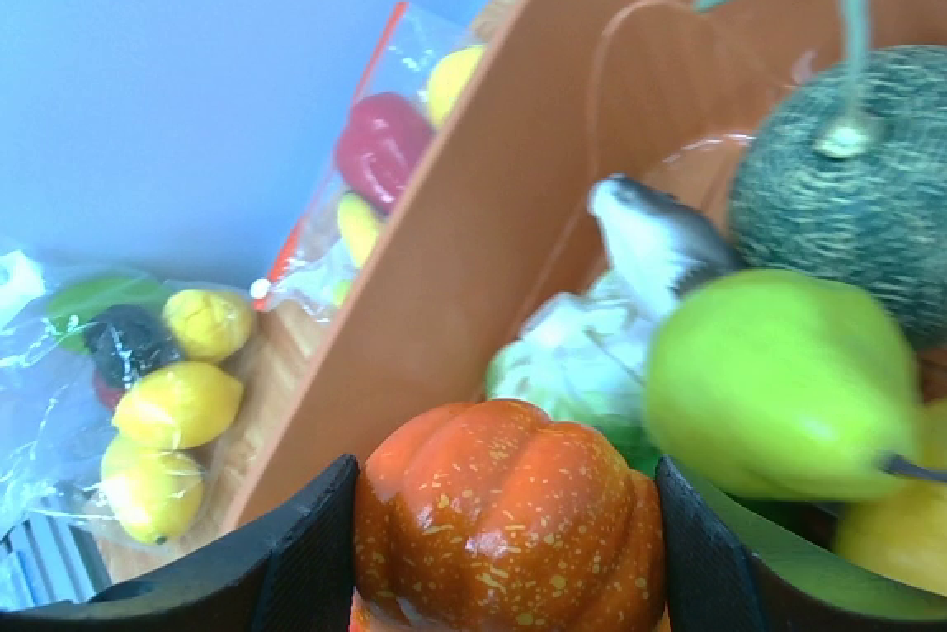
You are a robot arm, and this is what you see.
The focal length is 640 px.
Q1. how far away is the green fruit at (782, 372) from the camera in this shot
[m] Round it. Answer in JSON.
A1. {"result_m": 0.16}

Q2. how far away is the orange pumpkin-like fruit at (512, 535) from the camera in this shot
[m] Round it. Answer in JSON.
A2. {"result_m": 0.10}

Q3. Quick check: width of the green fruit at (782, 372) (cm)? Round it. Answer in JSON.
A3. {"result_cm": 7}

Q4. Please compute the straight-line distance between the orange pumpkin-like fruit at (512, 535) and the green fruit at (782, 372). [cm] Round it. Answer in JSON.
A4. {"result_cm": 9}

